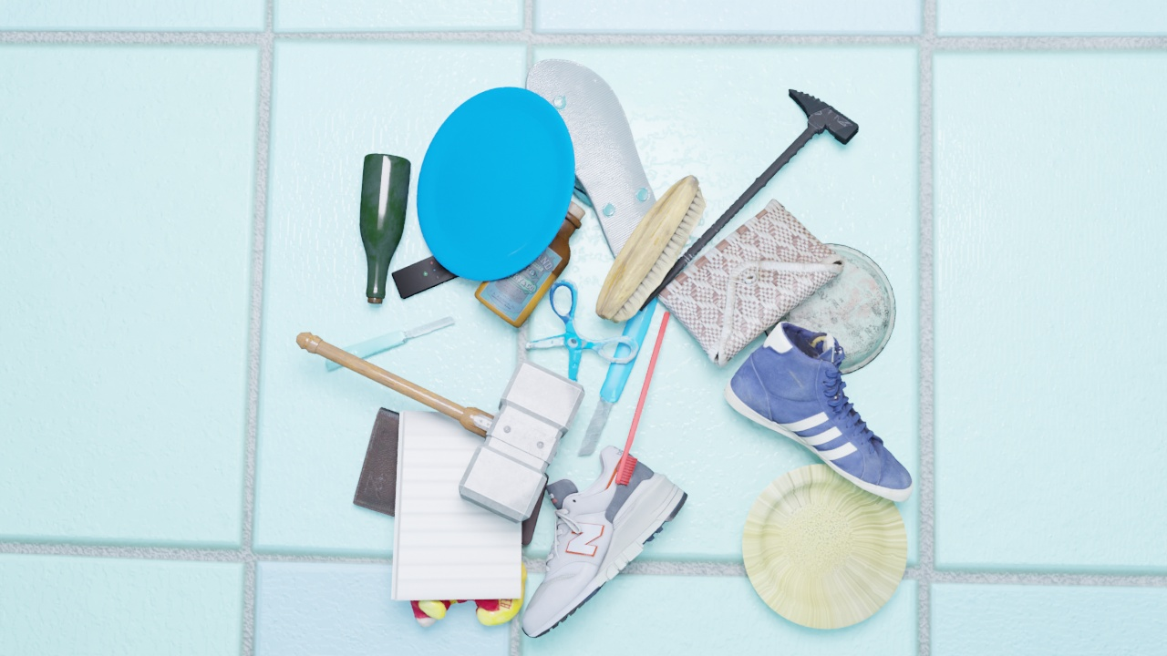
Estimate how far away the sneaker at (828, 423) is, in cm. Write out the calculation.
Edge pixels: (734, 373), (912, 484)
Real size parallel to the image plane ≈ 23.1 cm
Apparent size = √((912 − 734)² + (484 − 373)²) = 210 px
Focal length ≈ 840 px
Depth = focal length × real size ÷ apparent size = 840 × 23.1 ÷ 210 = 92.4 cm
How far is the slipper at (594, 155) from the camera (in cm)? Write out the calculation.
Edge pixels: (538, 61), (628, 238)
Real size parallel to the image plane ≈ 23.5 cm
Apparent size = √((628 − 538)² + (238 − 61)²) = 199 px
Depth = focal length × real size ÷ apparent size = 840 × 23.5 ÷ 199 = 99.2 cm
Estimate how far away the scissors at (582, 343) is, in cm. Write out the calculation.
Edge pixels: (554, 282), (635, 358)
Real size parallel to the image plane ≈ 12.9 cm
Apparent size = √((635 − 554)² + (358 − 282)²) = 111 px
Depth = focal length × real size ÷ apparent size = 840 × 12.9 ÷ 111 = 97.6 cm
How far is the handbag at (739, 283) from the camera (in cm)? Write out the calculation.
Edge pixels: (688, 332), (811, 234)
Real size parallel to the image plane ≈ 17.9 cm
Apparent size = √((811 − 688)² + (332 − 234)²) = 157 px
Depth = focal length × real size ÷ apparent size = 840 × 17.9 ÷ 157 = 95.8 cm
